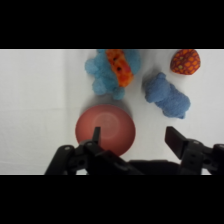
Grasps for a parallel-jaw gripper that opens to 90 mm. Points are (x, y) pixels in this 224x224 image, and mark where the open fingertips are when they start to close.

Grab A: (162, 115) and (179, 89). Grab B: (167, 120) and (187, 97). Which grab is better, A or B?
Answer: A

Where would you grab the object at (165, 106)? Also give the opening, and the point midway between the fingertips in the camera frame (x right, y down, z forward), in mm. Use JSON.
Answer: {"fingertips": [[158, 110], [179, 88]], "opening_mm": 86, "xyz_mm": [173, -42, 370]}

